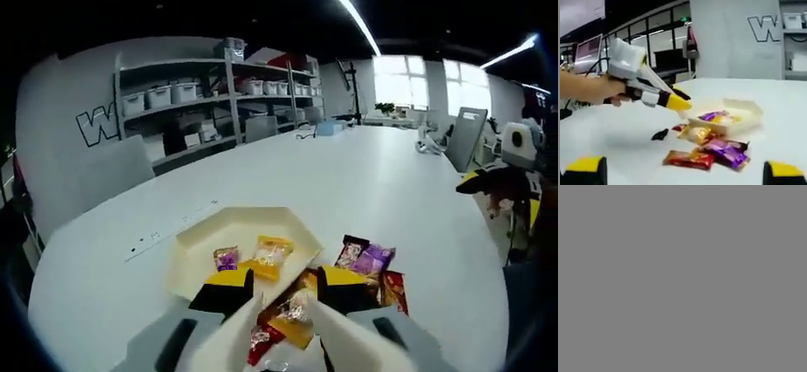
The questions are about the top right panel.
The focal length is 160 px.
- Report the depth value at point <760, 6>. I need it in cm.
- Depth: 217.2cm.
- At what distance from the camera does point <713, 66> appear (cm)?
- 271.4cm.
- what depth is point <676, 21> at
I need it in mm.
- Approximately 3718mm.
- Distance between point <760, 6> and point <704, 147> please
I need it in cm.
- Looks like 272.9cm.
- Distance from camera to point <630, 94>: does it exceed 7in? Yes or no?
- Yes.
